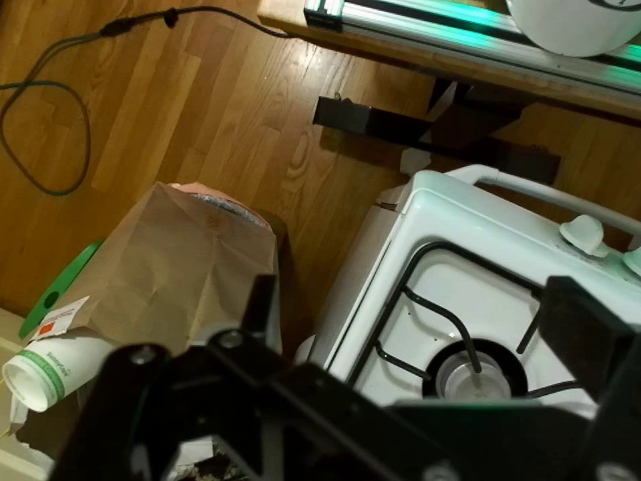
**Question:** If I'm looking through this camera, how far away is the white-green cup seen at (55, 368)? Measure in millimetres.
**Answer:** ~483mm

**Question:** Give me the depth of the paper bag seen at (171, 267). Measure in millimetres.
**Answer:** ~627mm

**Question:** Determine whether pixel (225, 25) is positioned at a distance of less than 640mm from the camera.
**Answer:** No

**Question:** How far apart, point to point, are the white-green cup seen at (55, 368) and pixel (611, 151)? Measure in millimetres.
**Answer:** ~1369mm

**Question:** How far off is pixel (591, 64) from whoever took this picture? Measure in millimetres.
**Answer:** ~452mm

